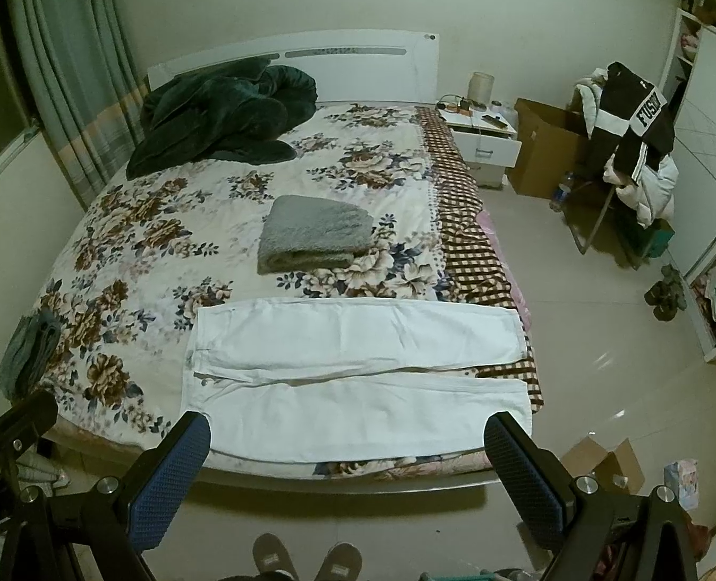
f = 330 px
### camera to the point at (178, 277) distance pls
About 86.6 centimetres

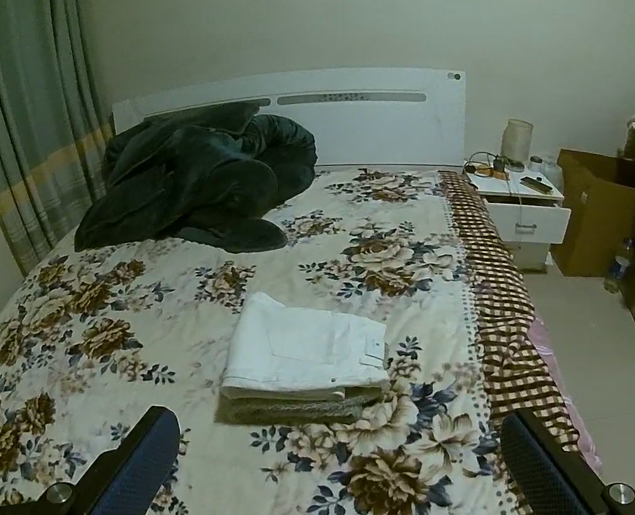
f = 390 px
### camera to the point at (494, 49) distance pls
About 149.6 centimetres

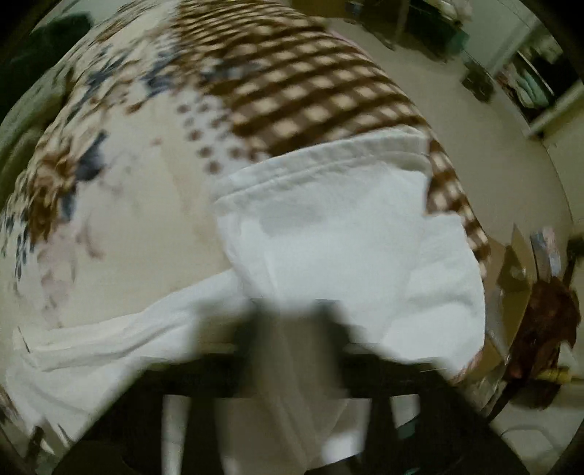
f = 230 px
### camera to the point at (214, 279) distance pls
About 9.5 centimetres

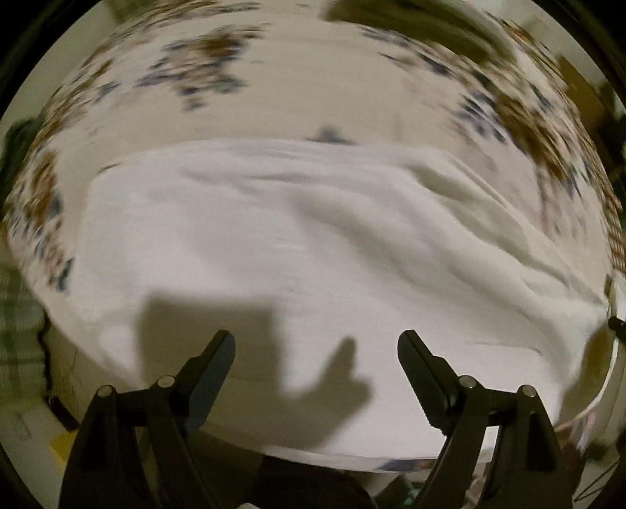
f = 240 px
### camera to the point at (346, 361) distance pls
About 12.6 centimetres

